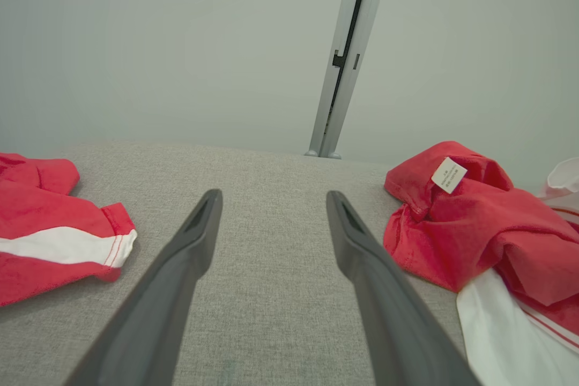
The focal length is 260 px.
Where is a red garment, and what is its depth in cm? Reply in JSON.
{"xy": [479, 228], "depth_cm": 20.6}
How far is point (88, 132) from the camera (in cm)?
71.0
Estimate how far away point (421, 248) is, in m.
0.244
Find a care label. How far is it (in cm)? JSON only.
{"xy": [448, 176], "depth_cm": 24.3}
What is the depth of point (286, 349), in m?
0.172
